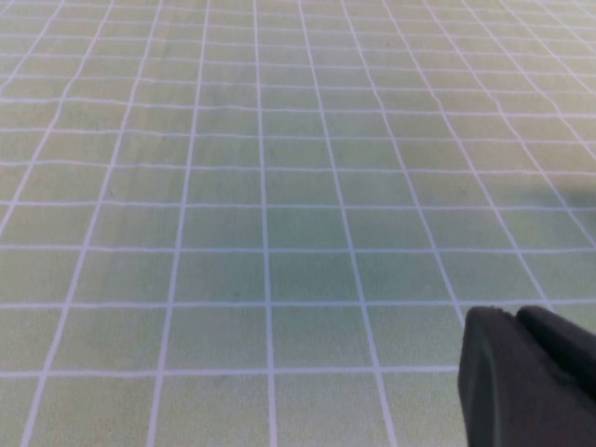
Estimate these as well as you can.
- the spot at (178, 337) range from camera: 0.27 meters
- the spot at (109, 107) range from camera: 0.41 meters
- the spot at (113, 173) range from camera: 0.36 meters
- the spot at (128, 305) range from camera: 0.28 meters
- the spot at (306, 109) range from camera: 0.44 meters
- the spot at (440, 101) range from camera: 0.47 meters
